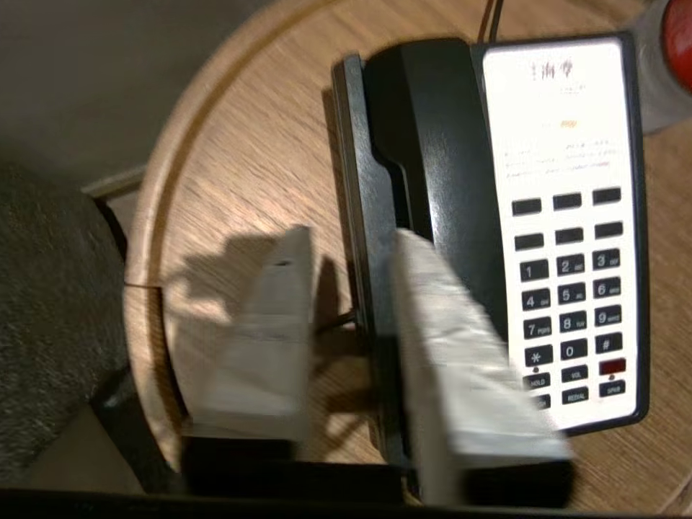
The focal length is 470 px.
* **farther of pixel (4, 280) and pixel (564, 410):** pixel (4, 280)
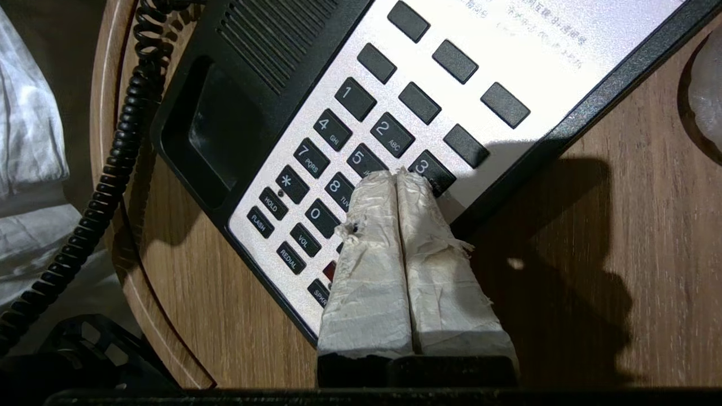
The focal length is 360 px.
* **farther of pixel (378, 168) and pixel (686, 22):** pixel (378, 168)
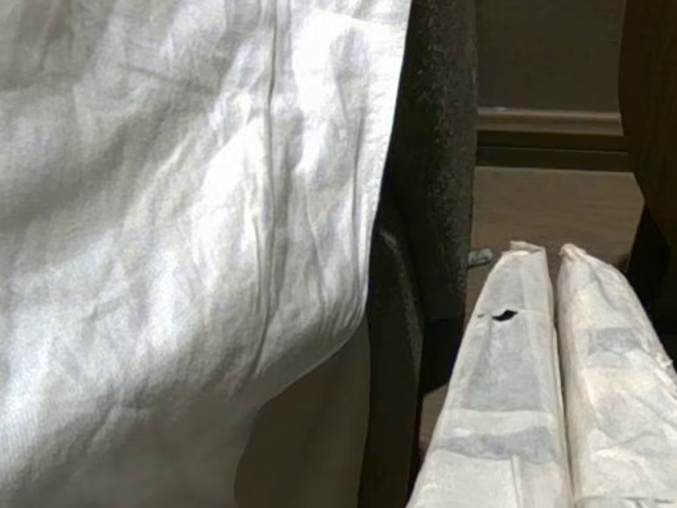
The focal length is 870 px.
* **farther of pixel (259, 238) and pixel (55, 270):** pixel (259, 238)
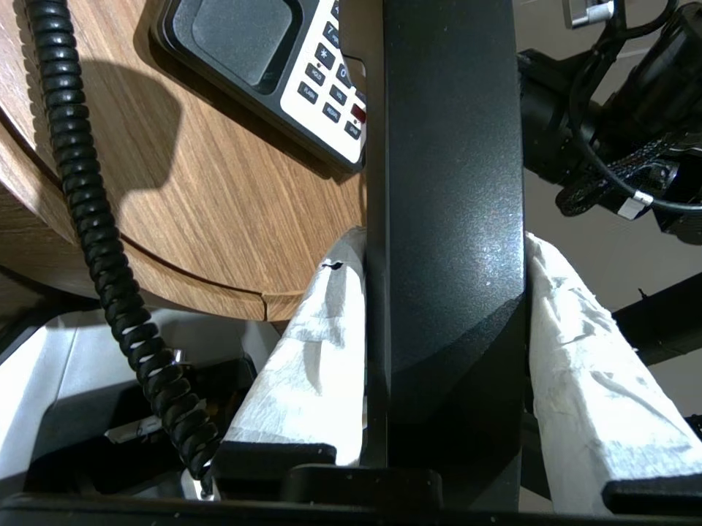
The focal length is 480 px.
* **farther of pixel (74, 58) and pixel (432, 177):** pixel (74, 58)
